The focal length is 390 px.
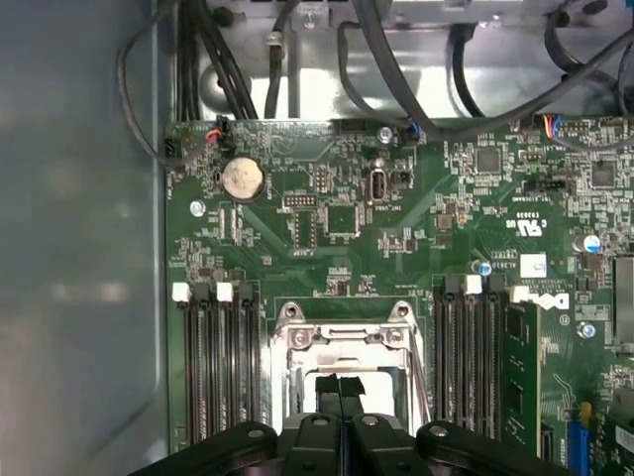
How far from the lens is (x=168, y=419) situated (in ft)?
0.664

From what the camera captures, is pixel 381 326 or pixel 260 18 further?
pixel 260 18

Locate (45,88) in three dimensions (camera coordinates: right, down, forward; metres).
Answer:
(-0.078, -0.044, 0.111)

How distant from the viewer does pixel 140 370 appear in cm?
17.5

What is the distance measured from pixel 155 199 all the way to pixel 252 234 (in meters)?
0.050

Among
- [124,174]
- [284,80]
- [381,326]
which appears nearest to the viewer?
[124,174]

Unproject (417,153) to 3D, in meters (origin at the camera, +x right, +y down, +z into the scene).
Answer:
(0.051, -0.046, 0.199)

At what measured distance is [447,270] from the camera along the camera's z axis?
199 millimetres

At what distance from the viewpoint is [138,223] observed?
176mm

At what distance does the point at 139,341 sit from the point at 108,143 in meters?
0.086

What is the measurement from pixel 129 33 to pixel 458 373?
219 mm

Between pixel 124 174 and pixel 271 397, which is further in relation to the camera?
pixel 271 397

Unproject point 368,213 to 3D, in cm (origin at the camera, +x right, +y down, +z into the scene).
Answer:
(2.6, -1.5, 19.9)

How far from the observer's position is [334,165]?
199 mm

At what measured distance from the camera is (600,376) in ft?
0.651

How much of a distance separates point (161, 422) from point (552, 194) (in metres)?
0.229

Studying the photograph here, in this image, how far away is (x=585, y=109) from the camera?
21.1cm

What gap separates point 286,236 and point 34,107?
0.383ft

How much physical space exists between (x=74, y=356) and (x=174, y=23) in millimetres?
177

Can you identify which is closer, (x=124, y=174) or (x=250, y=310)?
(x=124, y=174)

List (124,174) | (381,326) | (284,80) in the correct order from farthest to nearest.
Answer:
(284,80) → (381,326) → (124,174)

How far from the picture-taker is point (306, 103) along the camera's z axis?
213 mm

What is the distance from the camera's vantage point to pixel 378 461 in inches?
3.59
